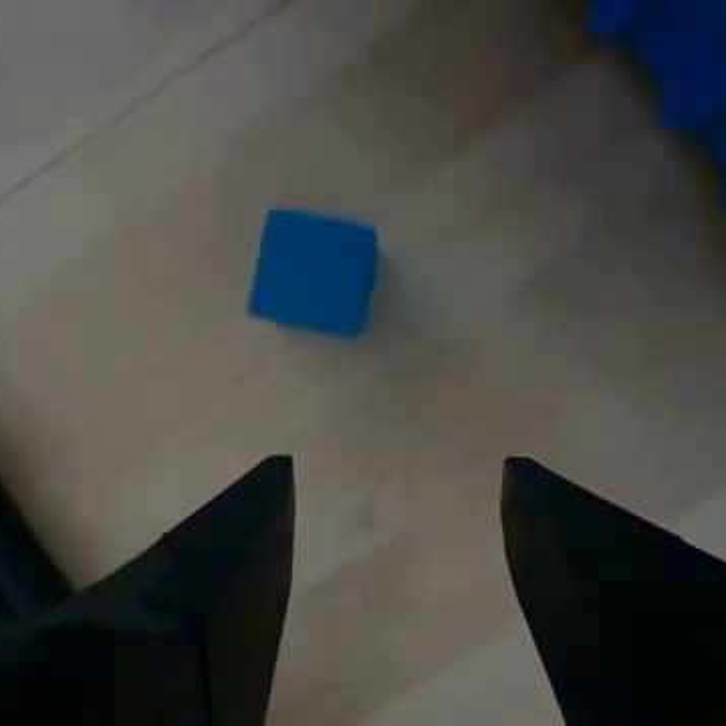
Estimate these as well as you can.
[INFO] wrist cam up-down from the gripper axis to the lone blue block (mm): 23 up
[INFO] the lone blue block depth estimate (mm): 162
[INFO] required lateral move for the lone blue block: left
